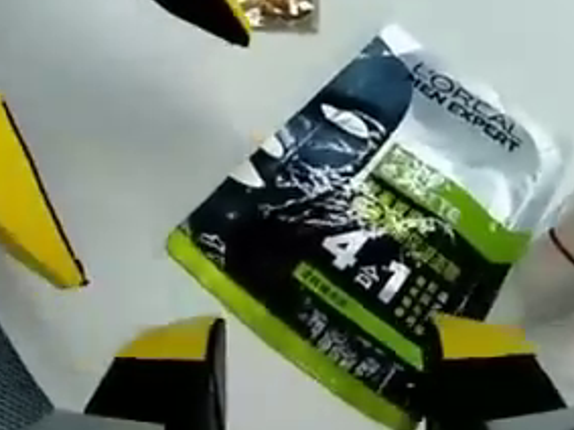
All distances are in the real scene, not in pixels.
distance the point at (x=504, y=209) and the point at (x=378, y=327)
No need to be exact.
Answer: Around 75 millimetres
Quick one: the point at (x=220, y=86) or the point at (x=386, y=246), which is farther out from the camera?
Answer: The point at (x=220, y=86)
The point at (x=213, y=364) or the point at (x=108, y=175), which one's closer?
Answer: The point at (x=213, y=364)
